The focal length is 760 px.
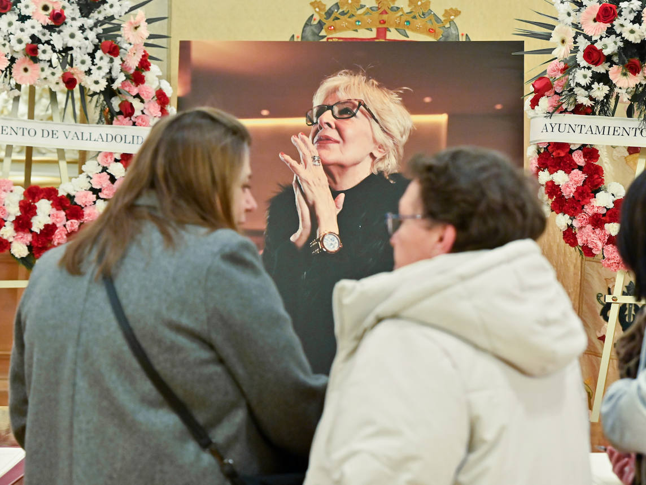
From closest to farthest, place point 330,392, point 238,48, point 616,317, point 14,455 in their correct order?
point 330,392 < point 14,455 < point 616,317 < point 238,48

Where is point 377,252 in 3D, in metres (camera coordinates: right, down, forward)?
(0.34, 0.06, 4.73)

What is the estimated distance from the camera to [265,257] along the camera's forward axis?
4824mm

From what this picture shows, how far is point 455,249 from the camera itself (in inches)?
52.2

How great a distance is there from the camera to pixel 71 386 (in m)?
1.50

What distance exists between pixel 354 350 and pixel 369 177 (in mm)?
3608

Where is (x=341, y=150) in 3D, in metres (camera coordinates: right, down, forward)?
(0.12, -0.60, 4.92)

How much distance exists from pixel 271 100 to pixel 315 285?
4.03 feet

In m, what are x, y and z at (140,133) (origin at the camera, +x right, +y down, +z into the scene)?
(-1.07, -0.64, 4.47)

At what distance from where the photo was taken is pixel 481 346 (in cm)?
122

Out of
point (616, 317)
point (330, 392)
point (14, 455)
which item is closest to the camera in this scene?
point (330, 392)

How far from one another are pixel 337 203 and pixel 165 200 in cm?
335

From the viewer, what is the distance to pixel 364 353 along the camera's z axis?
49.2 inches

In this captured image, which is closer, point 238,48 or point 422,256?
point 422,256

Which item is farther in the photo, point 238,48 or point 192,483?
point 238,48

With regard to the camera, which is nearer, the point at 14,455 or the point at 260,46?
the point at 14,455

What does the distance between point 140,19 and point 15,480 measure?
2.90 meters

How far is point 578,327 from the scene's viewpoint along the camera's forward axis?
1301mm

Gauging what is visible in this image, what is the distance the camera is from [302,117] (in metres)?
4.92

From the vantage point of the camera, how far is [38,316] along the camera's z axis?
1.55m

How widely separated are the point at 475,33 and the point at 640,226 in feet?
13.3

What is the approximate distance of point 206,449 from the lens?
1.48 meters

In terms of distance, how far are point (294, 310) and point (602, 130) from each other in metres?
2.08
